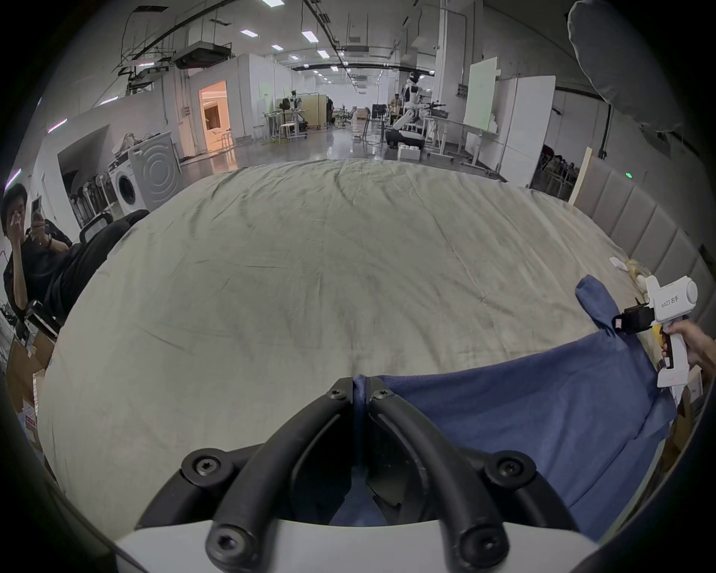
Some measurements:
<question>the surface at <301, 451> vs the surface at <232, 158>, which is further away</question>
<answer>the surface at <232, 158></answer>
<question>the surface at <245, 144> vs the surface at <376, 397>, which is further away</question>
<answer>the surface at <245, 144></answer>
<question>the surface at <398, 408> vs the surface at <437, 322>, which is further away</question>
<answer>the surface at <437, 322></answer>
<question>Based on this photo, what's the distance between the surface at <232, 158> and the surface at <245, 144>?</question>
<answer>~1.631 m</answer>
